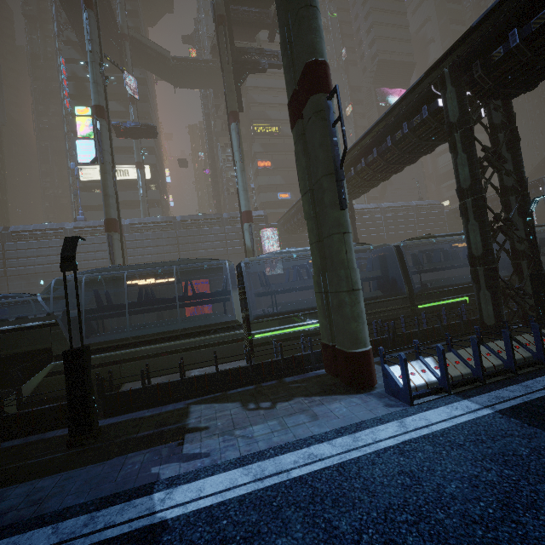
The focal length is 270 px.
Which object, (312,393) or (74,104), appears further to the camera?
(74,104)

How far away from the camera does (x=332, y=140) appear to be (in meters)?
8.16

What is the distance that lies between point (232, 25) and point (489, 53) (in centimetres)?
2830

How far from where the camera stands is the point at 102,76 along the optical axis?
74.6 feet

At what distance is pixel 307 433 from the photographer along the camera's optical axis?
628 centimetres

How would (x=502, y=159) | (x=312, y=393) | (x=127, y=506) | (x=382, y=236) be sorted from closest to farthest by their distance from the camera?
(x=127, y=506) < (x=312, y=393) < (x=502, y=159) < (x=382, y=236)

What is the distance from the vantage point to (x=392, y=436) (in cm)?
572

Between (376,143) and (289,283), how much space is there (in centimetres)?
1133

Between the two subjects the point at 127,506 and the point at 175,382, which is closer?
the point at 127,506

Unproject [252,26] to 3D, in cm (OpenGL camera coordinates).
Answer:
(-215, 2638, -2927)

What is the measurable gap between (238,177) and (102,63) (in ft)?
45.3

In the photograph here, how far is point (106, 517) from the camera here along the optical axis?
4.56 m

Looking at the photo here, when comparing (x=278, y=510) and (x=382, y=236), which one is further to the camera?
(x=382, y=236)

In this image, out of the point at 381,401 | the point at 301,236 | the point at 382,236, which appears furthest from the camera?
the point at 382,236

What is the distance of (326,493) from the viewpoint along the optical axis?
4441 millimetres

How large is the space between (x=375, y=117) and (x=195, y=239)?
47.6 m

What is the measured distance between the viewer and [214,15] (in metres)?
25.5

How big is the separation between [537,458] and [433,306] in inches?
393

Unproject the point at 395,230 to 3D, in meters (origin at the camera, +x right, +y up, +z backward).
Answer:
(19.08, 6.54, -42.25)

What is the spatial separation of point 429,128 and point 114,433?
18300 millimetres

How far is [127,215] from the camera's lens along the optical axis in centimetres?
4369

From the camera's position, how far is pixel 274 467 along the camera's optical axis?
17.2 feet

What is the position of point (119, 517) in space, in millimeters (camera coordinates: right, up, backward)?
(-2537, -4064, -4523)
